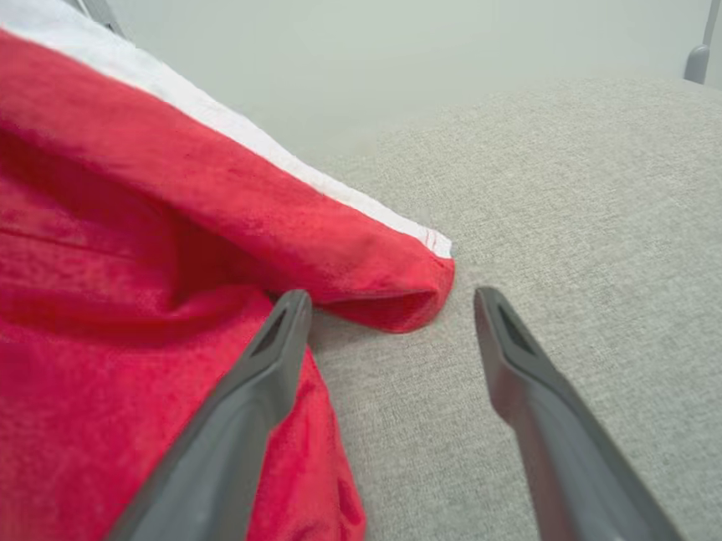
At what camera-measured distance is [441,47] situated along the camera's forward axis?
2.156 ft

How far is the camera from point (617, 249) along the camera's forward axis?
20.5cm

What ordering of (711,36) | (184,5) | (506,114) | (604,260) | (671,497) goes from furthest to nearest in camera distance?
(711,36), (184,5), (506,114), (604,260), (671,497)

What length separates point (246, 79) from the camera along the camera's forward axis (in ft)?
2.13

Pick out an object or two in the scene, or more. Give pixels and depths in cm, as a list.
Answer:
- garment (376,278): 18.8 cm

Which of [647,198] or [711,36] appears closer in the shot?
[647,198]

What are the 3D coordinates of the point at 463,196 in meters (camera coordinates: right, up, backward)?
(0.067, 0.049, -0.269)

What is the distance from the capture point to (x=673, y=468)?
0.13 meters

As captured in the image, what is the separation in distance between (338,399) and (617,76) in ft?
1.31

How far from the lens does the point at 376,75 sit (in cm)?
66.9

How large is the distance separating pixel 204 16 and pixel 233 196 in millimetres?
572

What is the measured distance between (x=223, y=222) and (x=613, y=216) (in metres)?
0.20

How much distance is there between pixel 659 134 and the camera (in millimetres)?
278

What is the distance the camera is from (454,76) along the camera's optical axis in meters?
0.69

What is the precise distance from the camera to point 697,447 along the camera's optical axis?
134 millimetres

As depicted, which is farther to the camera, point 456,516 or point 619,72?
point 619,72

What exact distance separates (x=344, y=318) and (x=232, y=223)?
0.248 feet

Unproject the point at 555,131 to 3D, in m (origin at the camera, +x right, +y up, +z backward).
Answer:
(0.151, 0.107, -0.311)
